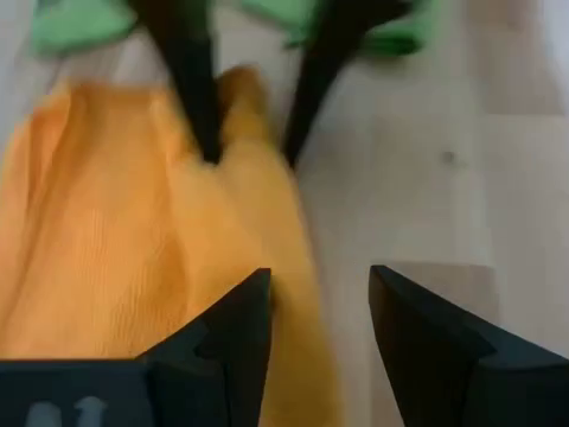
Q: Out of pixel x=427, y=349 and pixel x=31, y=177, which is closer in?
A: Pixel x=427, y=349
Q: Pixel x=267, y=132 is less than 0.08 metres from camera, true? True or false?
A: False
Q: Camera-to-pixel x=402, y=215 range?
A: 0.159 metres
